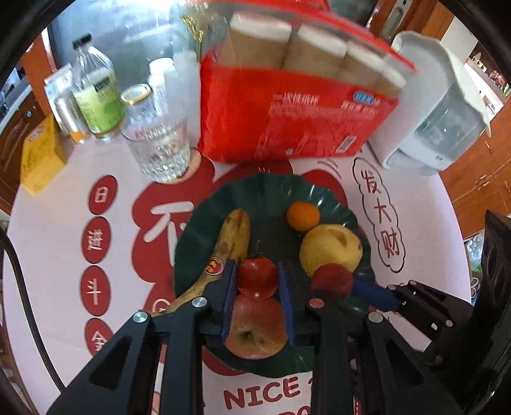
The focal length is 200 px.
[request] Suppose the small red tomato at column 258, row 275 doesn't move. Would the small orange fruit at column 302, row 215 have to travel farther from the camera or closer to the camera to reach it?
[reply] Closer.
[request] Ignoring horizontal offset, is the red apple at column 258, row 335 down or up from the small orange fruit at column 302, row 215 in the frame?
[reply] Down.
[request] From the camera's view, compared with the bottle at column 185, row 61, is the small orange fruit at column 302, row 215 right or left?
[reply] Right.
[request] Please say whether the small orange fruit at column 302, row 215 is narrow enough for gripper fingers that open to 1.6 cm.
[reply] No.
[request] Looking at the frame, which way is the bottle from the small red tomato at column 258, row 275, up or down?
[reply] Up.
[request] Thinking about the small orange fruit at column 302, row 215, would the red apple need to go farther away from the camera or closer to the camera to end up in the same spot?
[reply] Farther.
[request] Is the bottle a place that the small red tomato at column 258, row 275 reaches by moving closer to the camera or farther from the camera?
[reply] Farther.
